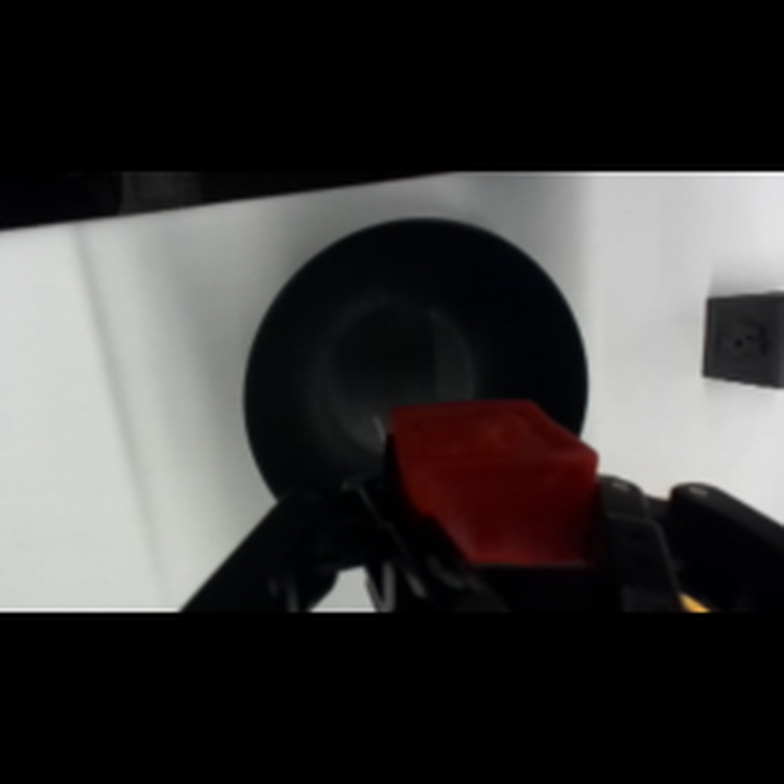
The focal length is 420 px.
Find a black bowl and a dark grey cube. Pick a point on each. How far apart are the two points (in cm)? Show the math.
Black bowl: pixel (351, 358), depth ~ 26.3 cm
Dark grey cube: pixel (747, 337), depth ~ 27.2 cm
Difference across the image ~ 25.4 cm
Depth difference = 27.2 - 26.3 = 0.9 cm
Total distance = sqrt(difference across the image**2 + depth difference**2) = sqrt(25.4**2 + 0.9**2) = 25.4 cm
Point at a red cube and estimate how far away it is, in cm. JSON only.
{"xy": [495, 481], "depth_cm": 10.6}
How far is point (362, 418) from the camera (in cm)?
27.1
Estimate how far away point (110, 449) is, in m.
0.255
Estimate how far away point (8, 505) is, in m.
0.252
